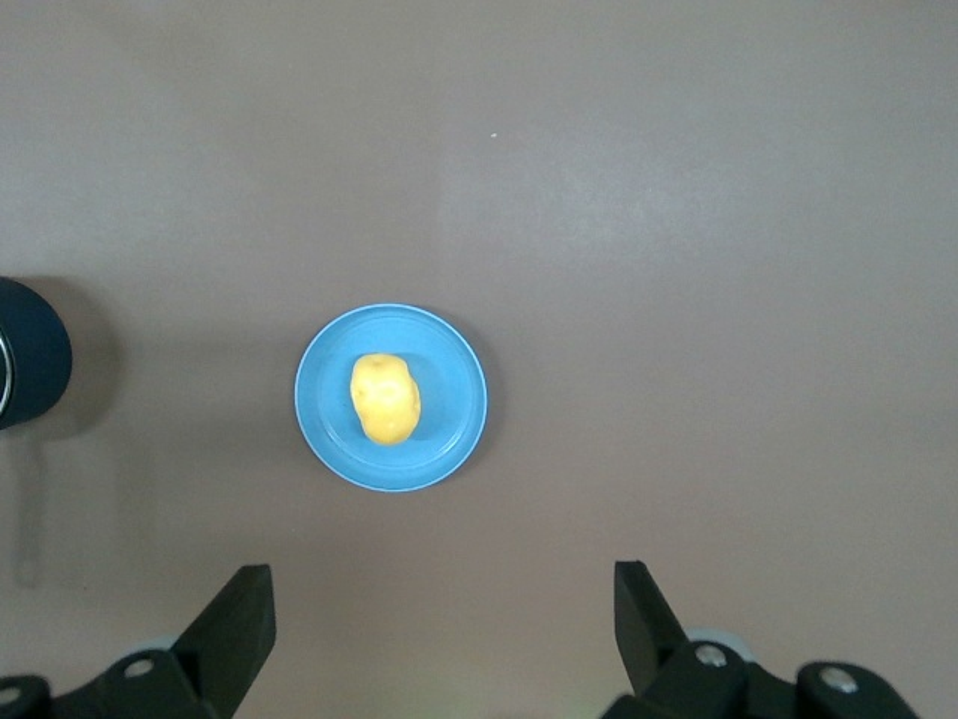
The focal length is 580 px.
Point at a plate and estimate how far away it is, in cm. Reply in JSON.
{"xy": [410, 333], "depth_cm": 59.9}
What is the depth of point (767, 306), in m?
0.591
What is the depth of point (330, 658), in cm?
68.0
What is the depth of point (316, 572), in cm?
66.1
